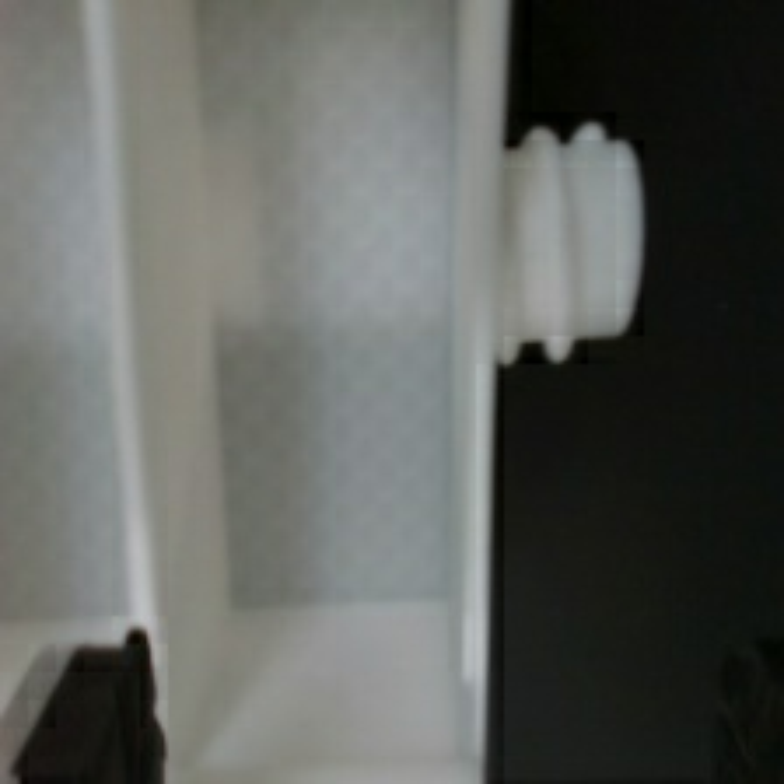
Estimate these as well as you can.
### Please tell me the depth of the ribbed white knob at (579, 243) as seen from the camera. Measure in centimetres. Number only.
10

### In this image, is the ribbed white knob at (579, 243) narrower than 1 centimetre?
no

